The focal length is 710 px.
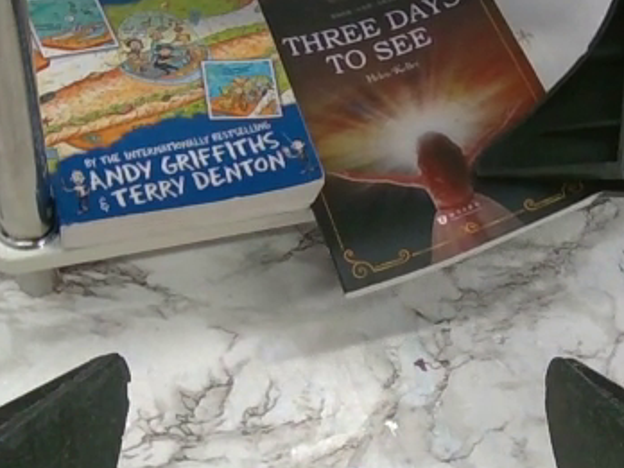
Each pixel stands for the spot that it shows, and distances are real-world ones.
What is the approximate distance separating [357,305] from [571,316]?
6.34 inches

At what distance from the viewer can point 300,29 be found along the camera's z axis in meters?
0.438

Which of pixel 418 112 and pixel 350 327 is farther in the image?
pixel 350 327

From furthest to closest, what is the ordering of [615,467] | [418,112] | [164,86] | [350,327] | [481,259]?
[481,259], [350,327], [418,112], [164,86], [615,467]

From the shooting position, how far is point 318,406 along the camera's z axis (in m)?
0.411

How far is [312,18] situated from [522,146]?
0.155m

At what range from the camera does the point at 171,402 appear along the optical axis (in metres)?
0.391

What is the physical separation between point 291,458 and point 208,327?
0.090m

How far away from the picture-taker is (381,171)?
1.303 feet

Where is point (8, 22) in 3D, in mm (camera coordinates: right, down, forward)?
(-94, -66, 231)

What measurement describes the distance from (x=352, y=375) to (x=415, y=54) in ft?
0.650

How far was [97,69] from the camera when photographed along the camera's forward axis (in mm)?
373

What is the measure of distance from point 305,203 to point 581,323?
0.779 ft

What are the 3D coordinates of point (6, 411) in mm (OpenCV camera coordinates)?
(-48, 28, 113)

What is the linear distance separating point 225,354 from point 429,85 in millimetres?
199

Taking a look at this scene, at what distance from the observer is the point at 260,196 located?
1.180 feet

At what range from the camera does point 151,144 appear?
0.360 meters

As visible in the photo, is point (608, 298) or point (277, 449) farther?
point (608, 298)

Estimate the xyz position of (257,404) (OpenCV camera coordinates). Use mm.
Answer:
(-31, 98, 403)

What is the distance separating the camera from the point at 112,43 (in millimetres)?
382

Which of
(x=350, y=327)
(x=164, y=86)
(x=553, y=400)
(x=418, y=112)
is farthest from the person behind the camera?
(x=350, y=327)

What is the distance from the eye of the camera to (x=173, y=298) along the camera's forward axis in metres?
0.420

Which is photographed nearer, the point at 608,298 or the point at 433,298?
the point at 433,298
